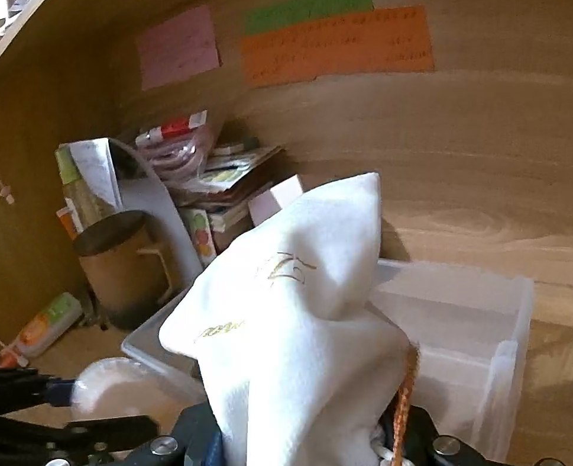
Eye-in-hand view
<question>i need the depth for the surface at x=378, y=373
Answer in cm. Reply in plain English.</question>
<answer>Maybe 8.3 cm.</answer>
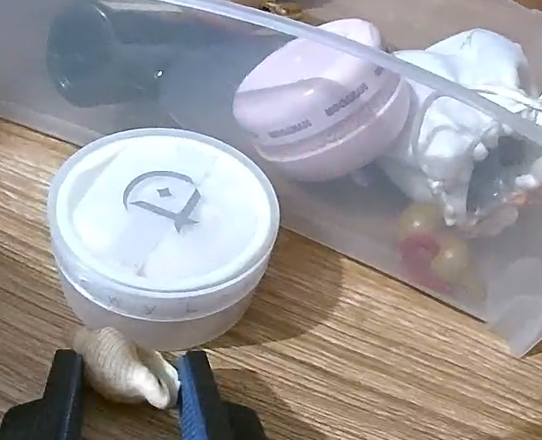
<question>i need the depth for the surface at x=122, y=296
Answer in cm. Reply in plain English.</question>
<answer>Maybe 11.1 cm.</answer>
